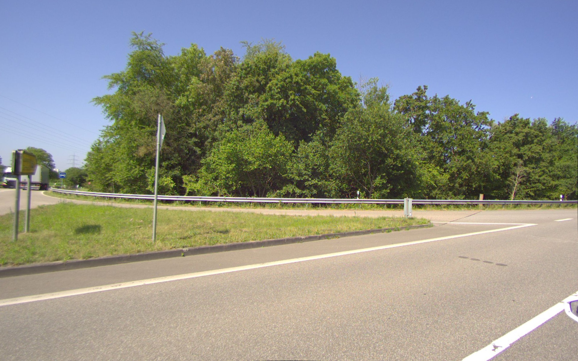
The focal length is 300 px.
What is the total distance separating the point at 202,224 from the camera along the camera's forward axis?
9.11 m

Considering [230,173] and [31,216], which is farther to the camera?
[230,173]

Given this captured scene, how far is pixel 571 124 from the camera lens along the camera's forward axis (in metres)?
52.0

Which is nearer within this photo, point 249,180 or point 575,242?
point 575,242

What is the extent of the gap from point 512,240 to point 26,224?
13344 mm

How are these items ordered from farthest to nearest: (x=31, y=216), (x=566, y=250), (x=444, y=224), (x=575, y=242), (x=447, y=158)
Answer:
1. (x=447, y=158)
2. (x=444, y=224)
3. (x=31, y=216)
4. (x=575, y=242)
5. (x=566, y=250)

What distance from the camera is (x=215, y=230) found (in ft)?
26.6

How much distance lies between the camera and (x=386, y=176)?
28.9 metres

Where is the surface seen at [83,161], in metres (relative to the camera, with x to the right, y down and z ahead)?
(-27.14, -2.63, 38.74)

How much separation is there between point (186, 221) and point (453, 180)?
1575 inches

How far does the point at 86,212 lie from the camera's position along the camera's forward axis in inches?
442

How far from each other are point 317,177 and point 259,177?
6159 mm

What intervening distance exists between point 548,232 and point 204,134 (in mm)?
34330

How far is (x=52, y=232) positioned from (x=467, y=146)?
144 feet

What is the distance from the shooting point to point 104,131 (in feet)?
110

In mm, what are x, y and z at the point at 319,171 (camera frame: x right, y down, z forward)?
(2615, -989, 27009)

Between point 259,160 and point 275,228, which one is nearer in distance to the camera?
point 275,228

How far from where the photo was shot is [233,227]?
334 inches

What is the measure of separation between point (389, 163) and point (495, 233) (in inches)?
607

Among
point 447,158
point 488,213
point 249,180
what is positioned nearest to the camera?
point 488,213

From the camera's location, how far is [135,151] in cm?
3189

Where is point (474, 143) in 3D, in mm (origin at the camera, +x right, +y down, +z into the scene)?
(24344, -4996, 39403)

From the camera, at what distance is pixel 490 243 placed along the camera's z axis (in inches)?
325
